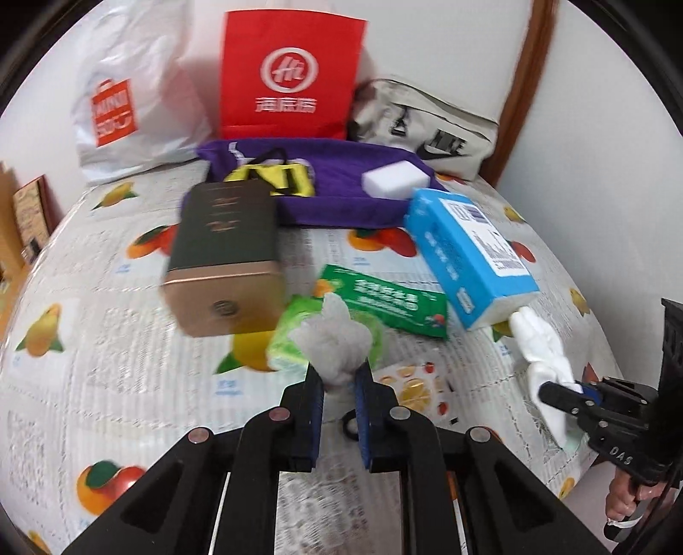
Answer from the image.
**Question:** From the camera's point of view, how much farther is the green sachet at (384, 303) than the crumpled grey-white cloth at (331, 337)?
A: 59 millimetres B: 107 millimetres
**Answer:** B

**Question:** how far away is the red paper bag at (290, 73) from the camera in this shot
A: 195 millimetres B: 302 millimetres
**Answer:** B

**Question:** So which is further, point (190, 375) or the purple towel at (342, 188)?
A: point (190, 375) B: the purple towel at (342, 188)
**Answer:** B

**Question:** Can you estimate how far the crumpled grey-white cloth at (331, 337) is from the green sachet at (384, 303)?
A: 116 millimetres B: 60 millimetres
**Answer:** A

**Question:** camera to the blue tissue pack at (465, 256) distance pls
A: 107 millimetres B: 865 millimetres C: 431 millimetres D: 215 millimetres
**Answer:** D

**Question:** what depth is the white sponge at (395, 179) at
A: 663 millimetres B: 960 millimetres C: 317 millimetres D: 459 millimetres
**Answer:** C

